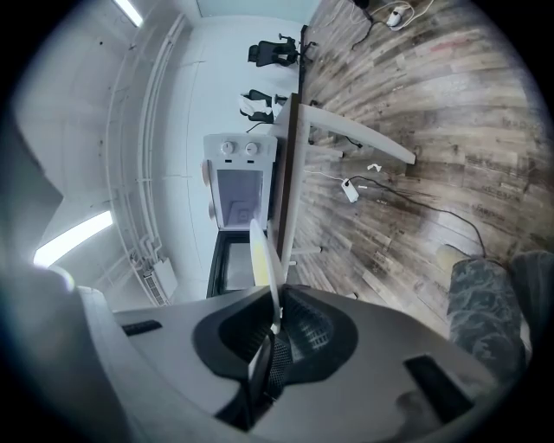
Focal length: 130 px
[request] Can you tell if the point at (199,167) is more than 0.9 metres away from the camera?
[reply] Yes
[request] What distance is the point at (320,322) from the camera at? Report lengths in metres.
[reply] 0.06 metres
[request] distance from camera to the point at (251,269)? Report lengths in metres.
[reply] 0.48 metres
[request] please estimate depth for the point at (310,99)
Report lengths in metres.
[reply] 1.49 metres
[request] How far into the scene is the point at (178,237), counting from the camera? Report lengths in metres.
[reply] 2.48 metres
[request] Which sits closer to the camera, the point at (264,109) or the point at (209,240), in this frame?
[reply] The point at (264,109)
